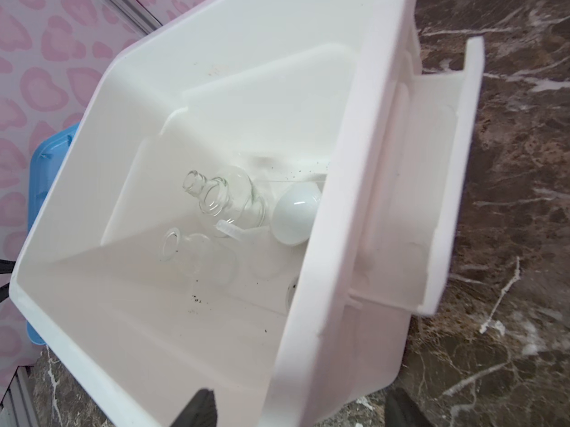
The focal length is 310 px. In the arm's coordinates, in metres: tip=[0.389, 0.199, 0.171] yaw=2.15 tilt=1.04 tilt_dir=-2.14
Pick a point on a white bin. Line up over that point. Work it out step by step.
White bin: pixel (280, 84)
Where the gripper would land: (294, 406)
Error right in the image ≈ -0.050 m
Error up in the image ≈ 0.217 m
Image right, in the arm's axes = (cos(yaw), sin(yaw)) = (cos(2.15), sin(2.15)) = (-0.547, 0.837)
Image up, in the arm's axes = (-sin(yaw), cos(yaw)) = (-0.837, -0.547)
Move = error right · image right + error up · image up = -0.050 · (-0.547, 0.837) + 0.217 · (-0.837, -0.547) = (-0.154, -0.161) m
Target = tip + move = (0.389, 0.199) + (-0.154, -0.161) = (0.235, 0.038) m
Length of the move = √((-0.154)² + (-0.161)²) = 0.223 m
Already lined up (within 0.02 m)? 0.223 ≥ 0.02, so no
